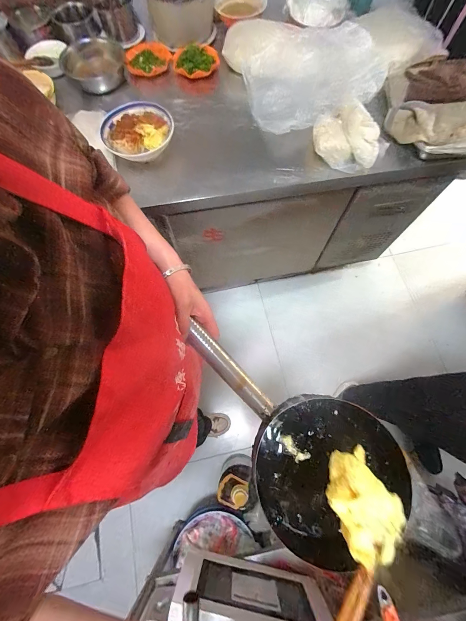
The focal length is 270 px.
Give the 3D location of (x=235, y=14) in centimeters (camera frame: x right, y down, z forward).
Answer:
(0.7, -104.8, 96.7)

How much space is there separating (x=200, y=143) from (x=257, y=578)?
1.238 metres

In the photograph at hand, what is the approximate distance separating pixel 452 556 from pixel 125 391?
93.9 cm

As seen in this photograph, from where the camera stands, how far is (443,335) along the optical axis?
1.446 meters

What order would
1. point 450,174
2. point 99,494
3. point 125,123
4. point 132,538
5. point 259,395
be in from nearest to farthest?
point 99,494, point 259,395, point 125,123, point 450,174, point 132,538

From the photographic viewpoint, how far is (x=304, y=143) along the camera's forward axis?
32.05 inches

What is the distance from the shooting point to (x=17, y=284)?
0.155 meters

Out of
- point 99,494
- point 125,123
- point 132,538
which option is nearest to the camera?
point 99,494

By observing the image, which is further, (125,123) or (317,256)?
(317,256)

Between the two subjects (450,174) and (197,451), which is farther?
(197,451)

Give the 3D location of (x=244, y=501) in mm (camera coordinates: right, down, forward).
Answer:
(38, 637, 909)

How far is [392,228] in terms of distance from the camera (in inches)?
45.59

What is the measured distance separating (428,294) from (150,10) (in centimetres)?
177.2

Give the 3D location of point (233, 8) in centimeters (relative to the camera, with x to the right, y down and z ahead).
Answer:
(0.1, -107.2, 96.9)

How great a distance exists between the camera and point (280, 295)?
1.569 m

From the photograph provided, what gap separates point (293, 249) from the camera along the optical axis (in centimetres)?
119.7

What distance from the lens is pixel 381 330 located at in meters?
1.507

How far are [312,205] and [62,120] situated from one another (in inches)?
33.28

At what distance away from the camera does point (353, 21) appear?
0.856 m

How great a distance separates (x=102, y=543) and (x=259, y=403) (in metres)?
1.205

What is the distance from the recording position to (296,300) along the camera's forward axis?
1571 mm

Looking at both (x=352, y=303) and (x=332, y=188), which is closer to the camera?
(x=332, y=188)

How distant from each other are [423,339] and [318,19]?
4.770 feet
